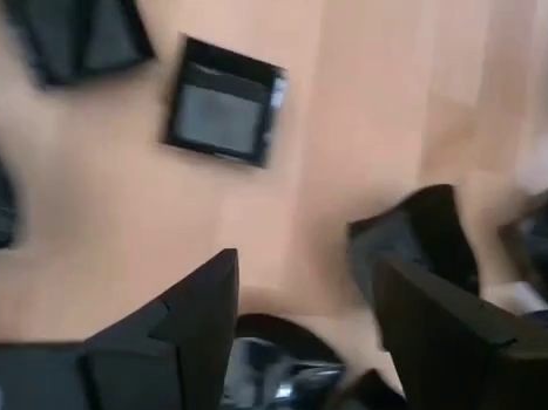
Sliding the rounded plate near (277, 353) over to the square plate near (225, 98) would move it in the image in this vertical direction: up.
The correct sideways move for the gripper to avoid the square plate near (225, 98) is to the right.
